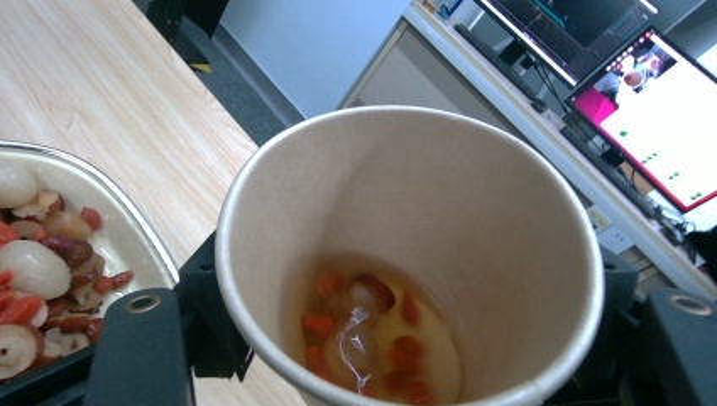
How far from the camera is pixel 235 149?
0.45 m

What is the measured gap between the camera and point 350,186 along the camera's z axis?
0.11 meters

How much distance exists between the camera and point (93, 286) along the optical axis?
0.525ft

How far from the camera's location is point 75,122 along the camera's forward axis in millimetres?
339

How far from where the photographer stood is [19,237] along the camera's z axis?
14.8 cm

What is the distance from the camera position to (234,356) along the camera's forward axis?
0.08 m

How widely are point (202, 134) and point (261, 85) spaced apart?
1.38 metres

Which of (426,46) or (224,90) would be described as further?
(224,90)

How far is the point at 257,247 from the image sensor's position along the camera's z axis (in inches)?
3.26

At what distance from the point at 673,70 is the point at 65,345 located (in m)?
1.71

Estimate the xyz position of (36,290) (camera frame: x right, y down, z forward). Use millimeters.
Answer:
(-112, 30, 127)

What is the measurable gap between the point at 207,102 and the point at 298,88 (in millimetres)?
1224

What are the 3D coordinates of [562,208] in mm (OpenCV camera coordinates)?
(44, 1, 79)

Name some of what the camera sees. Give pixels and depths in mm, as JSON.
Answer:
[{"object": "cup", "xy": [406, 188], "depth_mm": 115}, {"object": "screen", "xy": [668, 110], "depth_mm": 1283}]

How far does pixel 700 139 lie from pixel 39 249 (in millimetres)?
1729

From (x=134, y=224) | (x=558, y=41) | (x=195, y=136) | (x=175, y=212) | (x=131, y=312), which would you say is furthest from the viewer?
(x=558, y=41)

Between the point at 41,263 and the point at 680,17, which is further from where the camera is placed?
the point at 680,17

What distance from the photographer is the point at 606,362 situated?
72mm
